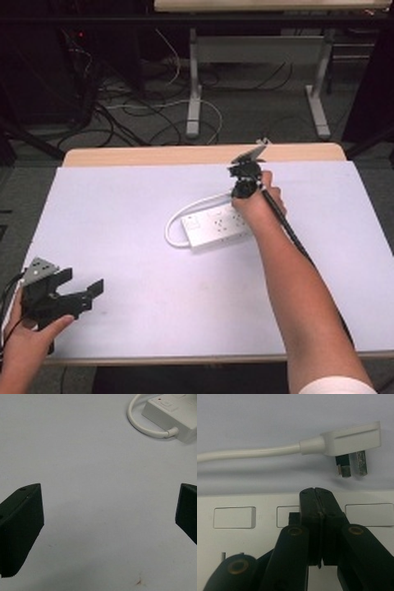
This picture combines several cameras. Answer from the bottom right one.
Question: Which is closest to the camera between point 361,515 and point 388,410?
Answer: Point 361,515.

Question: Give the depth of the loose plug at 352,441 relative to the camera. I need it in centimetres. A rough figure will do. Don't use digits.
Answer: Eleven centimetres.

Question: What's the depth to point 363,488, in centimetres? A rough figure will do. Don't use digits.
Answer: Fourteen centimetres.

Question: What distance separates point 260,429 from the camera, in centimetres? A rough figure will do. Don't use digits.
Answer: Sixteen centimetres.

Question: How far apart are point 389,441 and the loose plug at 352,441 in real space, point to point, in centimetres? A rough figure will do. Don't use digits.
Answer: Five centimetres.

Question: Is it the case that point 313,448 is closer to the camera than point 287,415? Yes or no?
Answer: Yes.

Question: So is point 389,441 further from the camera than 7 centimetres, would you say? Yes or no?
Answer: Yes.

